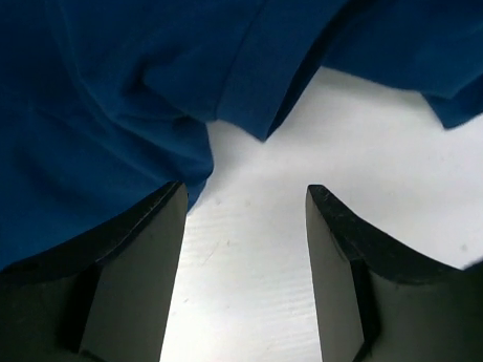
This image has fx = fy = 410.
<question>Determine if the t-shirt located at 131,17 is positioned left of the end effector.</question>
<answer>yes</answer>
<question>How far must the jaws travel forward to reach the level of the t-shirt? No need to be exact.</question>
<answer>It's 51mm.</answer>
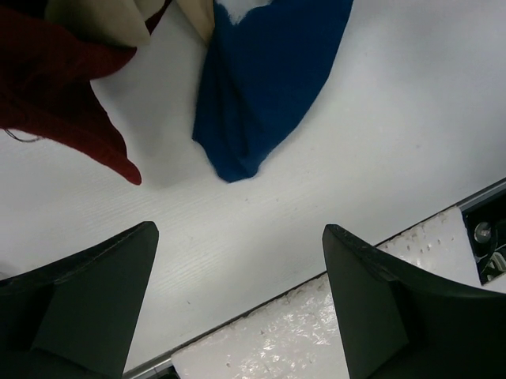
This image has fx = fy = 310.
<question>Determine if the dark red garment located at 48,67 is positioned left of the end effector.</question>
<answer>yes</answer>
<question>How far must the jaws travel forward to reach the level of the dark red garment located at 48,67? No need to be exact.</question>
<answer>It's 23mm.</answer>
